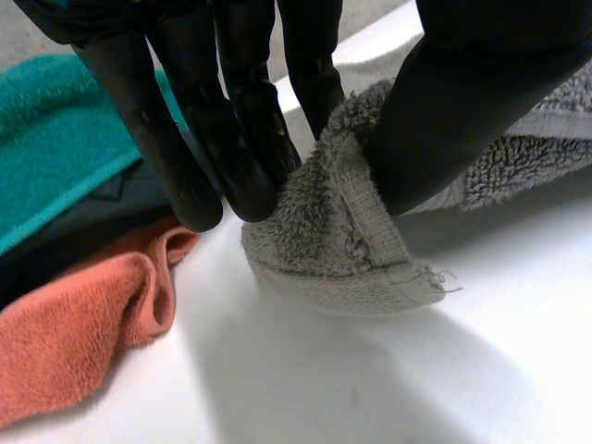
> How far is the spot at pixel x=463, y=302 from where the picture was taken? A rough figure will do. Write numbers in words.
thirteen centimetres
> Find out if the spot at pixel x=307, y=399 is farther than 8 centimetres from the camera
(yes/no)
yes
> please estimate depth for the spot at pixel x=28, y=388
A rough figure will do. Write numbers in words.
seventeen centimetres
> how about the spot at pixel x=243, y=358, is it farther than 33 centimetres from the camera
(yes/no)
no
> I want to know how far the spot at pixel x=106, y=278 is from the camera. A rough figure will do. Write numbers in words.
eighteen centimetres
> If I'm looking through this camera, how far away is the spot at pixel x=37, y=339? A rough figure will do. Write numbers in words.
seventeen centimetres
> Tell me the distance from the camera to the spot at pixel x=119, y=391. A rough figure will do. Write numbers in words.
eighteen centimetres
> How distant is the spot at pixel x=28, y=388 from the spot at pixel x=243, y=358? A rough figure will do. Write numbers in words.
ten centimetres
